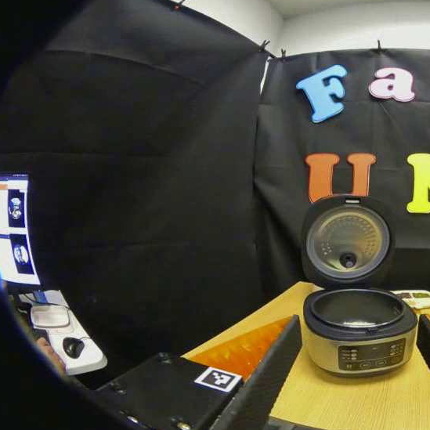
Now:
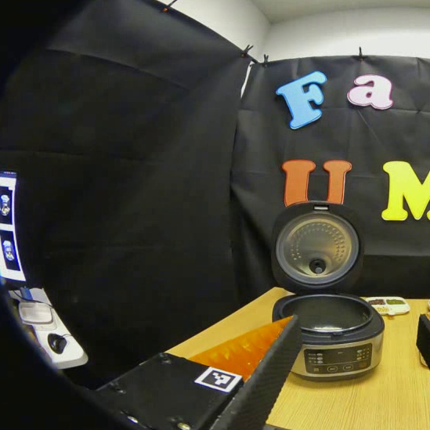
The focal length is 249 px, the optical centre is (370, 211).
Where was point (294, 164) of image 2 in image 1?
[318, 158]
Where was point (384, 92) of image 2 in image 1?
[406, 85]
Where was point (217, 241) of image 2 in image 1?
[241, 237]
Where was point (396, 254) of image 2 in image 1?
[422, 247]
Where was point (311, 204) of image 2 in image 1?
[341, 198]
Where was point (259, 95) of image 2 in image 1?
[279, 90]
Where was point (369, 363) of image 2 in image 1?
[401, 358]
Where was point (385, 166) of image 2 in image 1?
[409, 158]
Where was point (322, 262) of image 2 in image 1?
[353, 256]
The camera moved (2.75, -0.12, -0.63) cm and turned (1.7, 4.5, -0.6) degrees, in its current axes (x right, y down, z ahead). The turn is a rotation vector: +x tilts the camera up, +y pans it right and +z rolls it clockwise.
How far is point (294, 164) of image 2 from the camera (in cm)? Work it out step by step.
In image 1: (318, 158)
Lens distortion: too large to triangulate
Depth by eye ≈ 108.8 cm
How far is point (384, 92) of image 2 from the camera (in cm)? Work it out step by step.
In image 1: (406, 85)
Lens distortion: too large to triangulate
Depth by eye ≈ 111.1 cm
